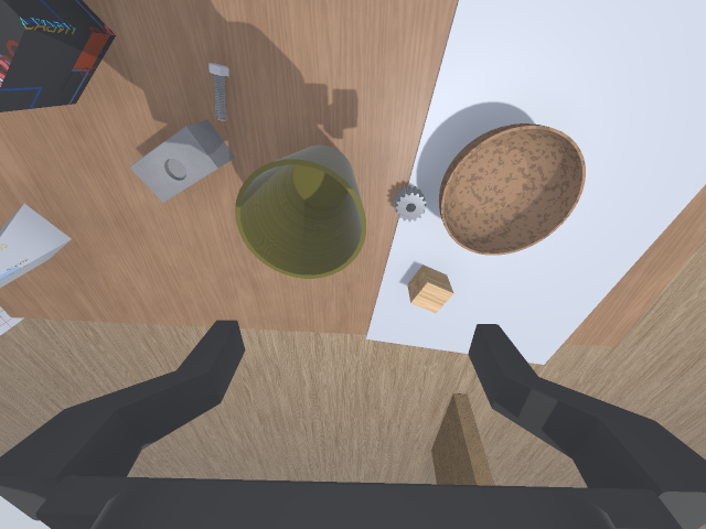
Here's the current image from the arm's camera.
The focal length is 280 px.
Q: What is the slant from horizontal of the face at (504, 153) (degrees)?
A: 0
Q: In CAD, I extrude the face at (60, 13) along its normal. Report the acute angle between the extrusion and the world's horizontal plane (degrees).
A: 0
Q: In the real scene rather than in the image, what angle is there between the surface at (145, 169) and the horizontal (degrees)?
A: 0
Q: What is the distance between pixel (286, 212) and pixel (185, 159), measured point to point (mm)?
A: 83
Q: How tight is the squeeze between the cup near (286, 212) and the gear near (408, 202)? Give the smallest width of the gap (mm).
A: 36
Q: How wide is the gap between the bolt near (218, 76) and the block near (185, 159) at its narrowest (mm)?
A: 10
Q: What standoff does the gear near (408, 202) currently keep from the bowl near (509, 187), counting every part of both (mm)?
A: 11
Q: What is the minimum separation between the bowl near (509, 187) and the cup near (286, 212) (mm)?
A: 61
